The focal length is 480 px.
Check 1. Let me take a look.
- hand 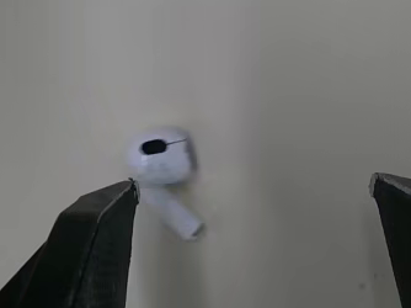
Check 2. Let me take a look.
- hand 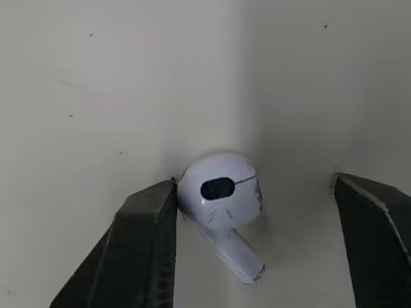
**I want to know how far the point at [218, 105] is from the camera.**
about 9.7 cm

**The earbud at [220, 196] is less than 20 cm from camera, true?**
yes

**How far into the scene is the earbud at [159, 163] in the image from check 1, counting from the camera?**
about 11.5 cm

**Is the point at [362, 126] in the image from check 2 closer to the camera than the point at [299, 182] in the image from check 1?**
yes

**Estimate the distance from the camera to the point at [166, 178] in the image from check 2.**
about 10.1 cm

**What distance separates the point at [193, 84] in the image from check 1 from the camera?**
about 11.9 cm

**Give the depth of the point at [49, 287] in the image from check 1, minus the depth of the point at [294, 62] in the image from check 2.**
-3.0 cm

